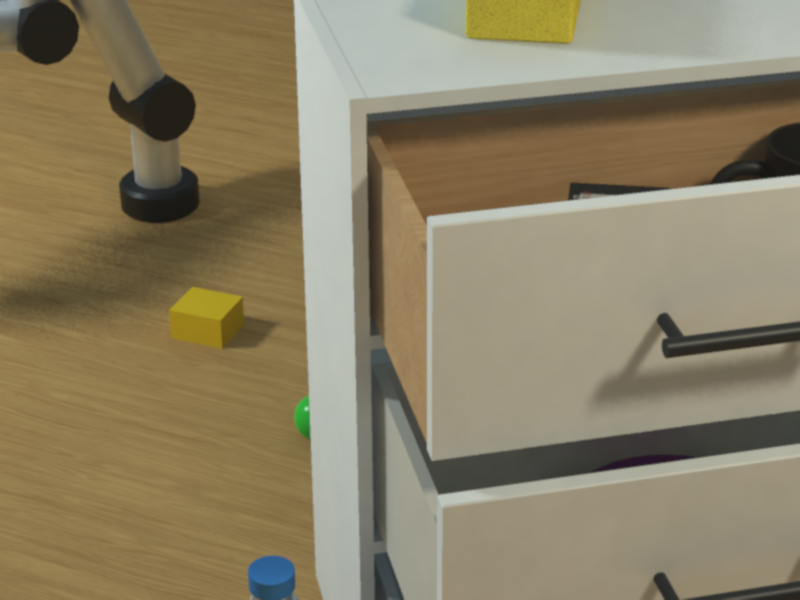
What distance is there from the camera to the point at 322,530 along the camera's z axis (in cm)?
137.4

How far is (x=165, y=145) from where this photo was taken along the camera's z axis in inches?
77.07

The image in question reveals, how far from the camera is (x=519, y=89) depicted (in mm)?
1060

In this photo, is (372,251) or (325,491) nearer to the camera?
(372,251)

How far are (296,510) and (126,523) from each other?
0.144 metres

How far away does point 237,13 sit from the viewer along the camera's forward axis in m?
2.546

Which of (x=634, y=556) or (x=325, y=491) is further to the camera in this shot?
(x=325, y=491)

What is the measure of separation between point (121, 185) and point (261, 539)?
2.077 ft

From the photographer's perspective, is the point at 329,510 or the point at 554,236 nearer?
the point at 554,236

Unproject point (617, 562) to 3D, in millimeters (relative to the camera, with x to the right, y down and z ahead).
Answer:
(126, 152, 1035)

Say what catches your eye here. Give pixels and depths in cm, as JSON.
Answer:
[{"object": "block", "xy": [206, 317], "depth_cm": 173.9}]

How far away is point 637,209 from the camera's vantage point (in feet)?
3.115

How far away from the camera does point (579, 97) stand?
4.216ft

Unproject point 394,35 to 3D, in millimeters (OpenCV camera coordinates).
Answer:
(-3, -167, 1126)

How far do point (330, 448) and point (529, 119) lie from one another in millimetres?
300

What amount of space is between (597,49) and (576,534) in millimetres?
303

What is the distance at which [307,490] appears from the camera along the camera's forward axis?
154.6 cm

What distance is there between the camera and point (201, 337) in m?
1.753
